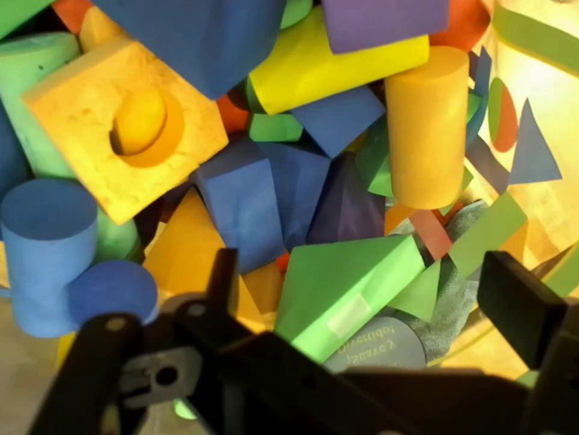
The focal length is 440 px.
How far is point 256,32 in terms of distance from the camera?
0.170 metres

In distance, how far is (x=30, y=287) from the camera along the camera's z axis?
0.648 ft

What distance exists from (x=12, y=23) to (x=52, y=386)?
159 mm

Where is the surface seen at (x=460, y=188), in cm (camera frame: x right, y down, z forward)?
(9.5, -1.6, 25.0)

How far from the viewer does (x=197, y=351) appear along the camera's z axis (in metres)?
0.104

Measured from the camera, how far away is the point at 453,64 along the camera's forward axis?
0.209 metres

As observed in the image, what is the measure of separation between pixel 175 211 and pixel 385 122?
0.447 ft

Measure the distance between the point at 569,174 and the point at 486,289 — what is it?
0.079 metres

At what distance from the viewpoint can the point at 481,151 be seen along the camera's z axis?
0.831 ft

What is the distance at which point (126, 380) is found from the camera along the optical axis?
0.088 metres

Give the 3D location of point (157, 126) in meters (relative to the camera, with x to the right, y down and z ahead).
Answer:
(-0.068, -0.047, 0.228)

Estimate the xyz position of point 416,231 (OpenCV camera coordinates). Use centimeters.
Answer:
(8.0, 0.9, 28.2)

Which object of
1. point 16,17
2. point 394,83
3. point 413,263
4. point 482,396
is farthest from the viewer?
point 413,263

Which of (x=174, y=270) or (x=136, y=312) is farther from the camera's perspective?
(x=174, y=270)

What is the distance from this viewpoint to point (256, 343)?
0.093 meters

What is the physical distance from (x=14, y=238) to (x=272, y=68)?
13.2cm

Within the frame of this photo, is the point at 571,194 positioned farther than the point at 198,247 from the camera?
No

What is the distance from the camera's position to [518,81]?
0.685ft

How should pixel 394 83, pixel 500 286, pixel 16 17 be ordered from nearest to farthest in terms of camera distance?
pixel 500 286 < pixel 16 17 < pixel 394 83

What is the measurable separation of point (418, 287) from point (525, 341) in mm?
134

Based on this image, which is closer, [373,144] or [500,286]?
[500,286]

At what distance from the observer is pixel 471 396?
0.089m

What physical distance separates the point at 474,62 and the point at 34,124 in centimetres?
21.5
